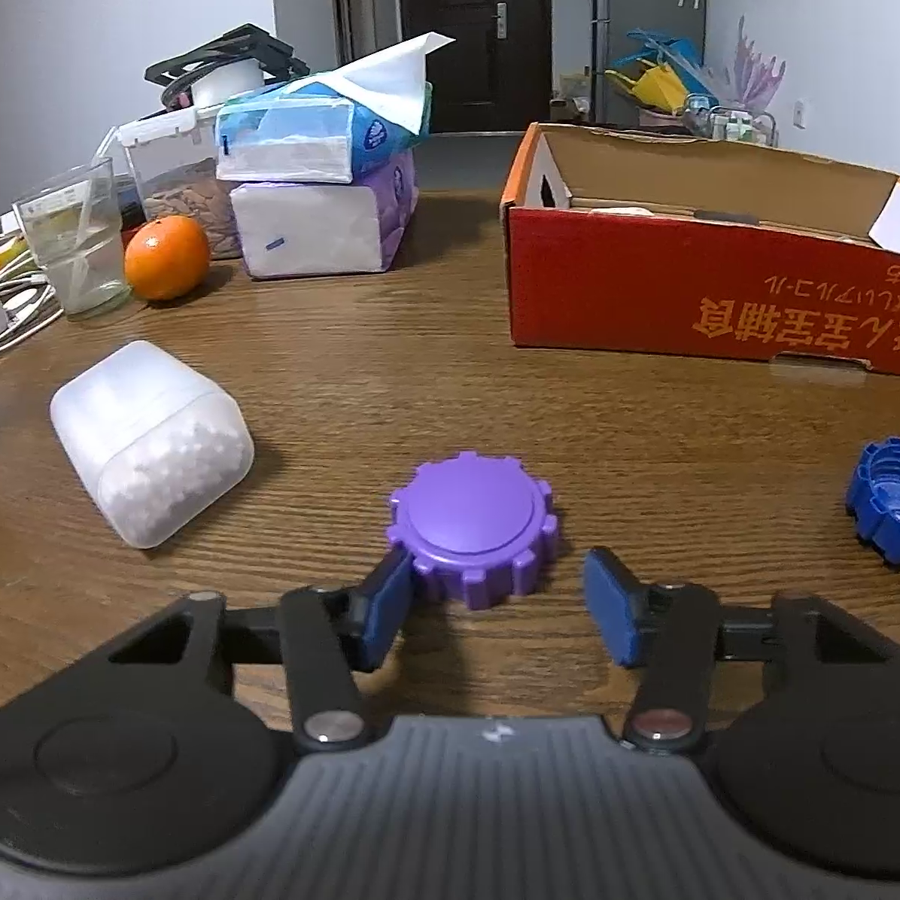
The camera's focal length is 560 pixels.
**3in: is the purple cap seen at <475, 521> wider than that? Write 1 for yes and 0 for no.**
0

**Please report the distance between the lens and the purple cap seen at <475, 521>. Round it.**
Approximately 6in

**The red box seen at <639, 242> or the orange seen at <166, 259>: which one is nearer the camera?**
The red box

